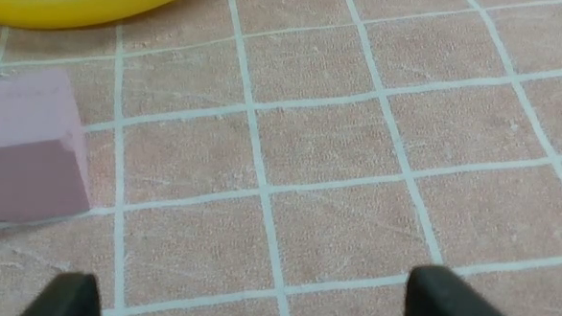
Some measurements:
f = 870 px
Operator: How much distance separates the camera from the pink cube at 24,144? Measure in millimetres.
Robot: around 262 mm
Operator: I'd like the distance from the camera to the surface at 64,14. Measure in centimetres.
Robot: around 34.5 cm
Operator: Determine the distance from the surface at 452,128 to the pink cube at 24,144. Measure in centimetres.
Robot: around 14.7 cm
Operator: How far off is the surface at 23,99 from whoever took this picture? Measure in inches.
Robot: around 10.9 in
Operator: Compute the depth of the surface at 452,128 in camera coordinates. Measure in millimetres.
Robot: around 310 mm
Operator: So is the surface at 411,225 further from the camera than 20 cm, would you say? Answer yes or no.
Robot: yes
